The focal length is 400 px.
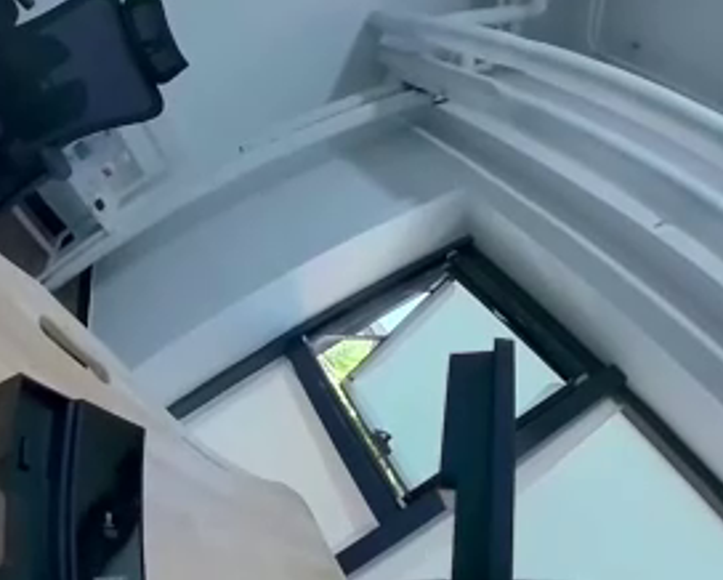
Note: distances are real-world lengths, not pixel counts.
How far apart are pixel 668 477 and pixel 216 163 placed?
6.930ft

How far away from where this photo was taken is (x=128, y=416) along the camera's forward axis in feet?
1.548

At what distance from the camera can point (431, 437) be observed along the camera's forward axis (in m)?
1.408

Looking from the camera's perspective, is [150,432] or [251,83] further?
[251,83]

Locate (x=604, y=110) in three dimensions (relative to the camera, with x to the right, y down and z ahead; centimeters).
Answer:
(73.7, -62.4, 113.9)

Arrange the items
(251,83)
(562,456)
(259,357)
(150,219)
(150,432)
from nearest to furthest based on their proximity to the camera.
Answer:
(150,432) → (562,456) → (259,357) → (150,219) → (251,83)

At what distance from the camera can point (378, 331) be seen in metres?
1.776

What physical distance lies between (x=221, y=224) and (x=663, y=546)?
2087 mm

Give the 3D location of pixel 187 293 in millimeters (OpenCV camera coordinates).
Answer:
(-665, -1, 1575)

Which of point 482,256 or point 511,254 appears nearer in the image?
point 511,254

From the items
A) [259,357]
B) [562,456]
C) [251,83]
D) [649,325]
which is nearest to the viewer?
[649,325]

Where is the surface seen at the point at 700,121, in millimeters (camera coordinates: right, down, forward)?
(754, -455, 737)

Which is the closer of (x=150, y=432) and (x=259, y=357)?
(x=150, y=432)

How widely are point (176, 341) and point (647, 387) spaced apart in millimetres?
1566

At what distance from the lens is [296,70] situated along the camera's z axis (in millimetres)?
2062

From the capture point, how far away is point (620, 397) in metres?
1.067

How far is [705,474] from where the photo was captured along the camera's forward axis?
0.815m

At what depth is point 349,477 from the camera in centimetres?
118.5

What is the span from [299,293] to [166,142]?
1.066m

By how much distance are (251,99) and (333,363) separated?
4.483 feet

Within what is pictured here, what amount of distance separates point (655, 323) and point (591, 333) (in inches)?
10.20

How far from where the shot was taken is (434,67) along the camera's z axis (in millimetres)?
1741

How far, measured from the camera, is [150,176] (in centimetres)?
192.5
